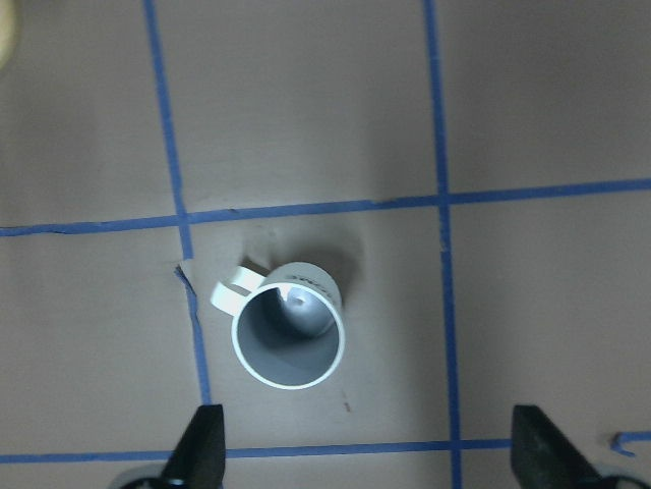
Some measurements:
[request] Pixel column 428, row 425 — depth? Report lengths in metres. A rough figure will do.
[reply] From the lens, pixel column 428, row 425 is about 0.45 m away.
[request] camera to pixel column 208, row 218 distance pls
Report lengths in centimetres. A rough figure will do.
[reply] The z-distance from the camera to pixel column 208, row 218 is 43 cm.
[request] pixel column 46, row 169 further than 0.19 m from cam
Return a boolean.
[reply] True
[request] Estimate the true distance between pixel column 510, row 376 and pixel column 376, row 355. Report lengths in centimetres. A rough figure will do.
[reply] The 3D distance between pixel column 510, row 376 and pixel column 376, row 355 comes to 13 cm.
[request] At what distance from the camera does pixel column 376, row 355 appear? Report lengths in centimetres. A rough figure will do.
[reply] Seen from the camera, pixel column 376, row 355 lies at a depth of 44 cm.
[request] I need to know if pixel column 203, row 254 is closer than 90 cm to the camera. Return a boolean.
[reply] True
